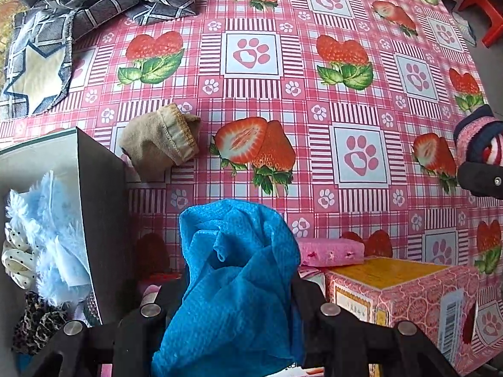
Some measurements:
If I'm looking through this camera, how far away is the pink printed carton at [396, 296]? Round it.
11 cm
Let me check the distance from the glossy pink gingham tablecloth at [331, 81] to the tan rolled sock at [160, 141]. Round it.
21 cm
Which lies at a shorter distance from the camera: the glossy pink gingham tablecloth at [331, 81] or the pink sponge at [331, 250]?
the pink sponge
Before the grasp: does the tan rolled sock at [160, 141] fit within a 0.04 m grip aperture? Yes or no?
no
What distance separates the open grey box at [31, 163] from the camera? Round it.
20 cm
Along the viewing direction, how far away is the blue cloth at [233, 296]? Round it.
7 cm
